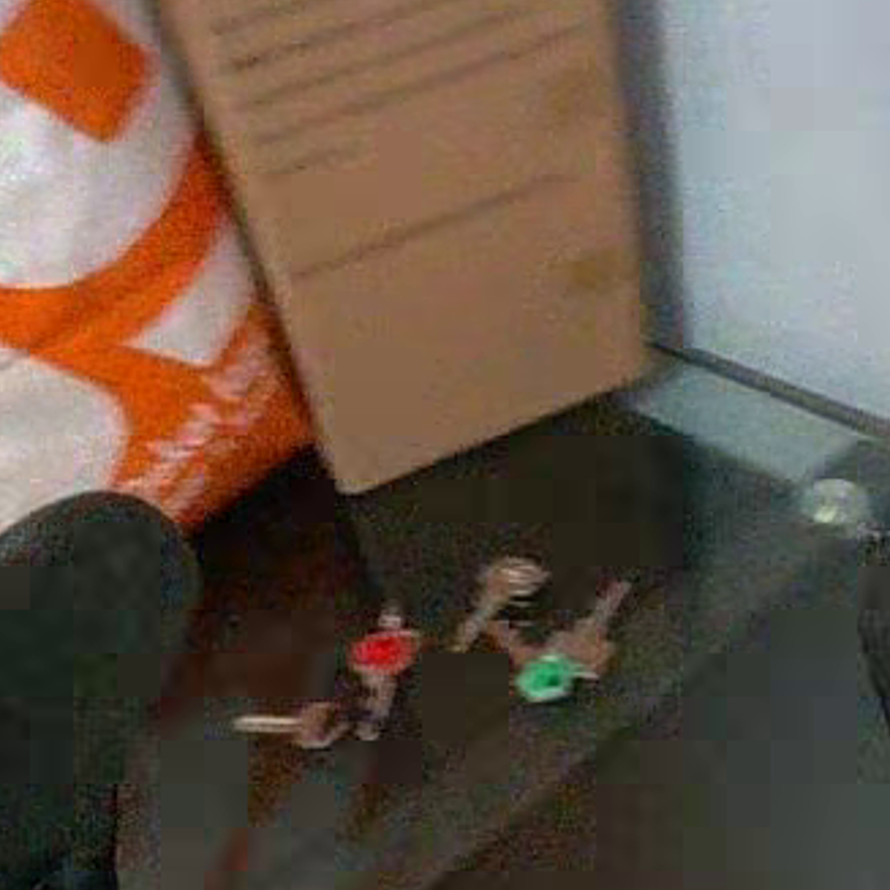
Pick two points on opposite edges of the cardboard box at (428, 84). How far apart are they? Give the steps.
Actual span ≈ 17.3 cm
Endpoints: (224, 160), (607, 18)
Span in pixels = √((607 - 224)² + (160 - 18)²) = 408 px
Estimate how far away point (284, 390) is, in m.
0.515
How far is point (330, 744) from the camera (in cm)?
41.9
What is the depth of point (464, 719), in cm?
41.7
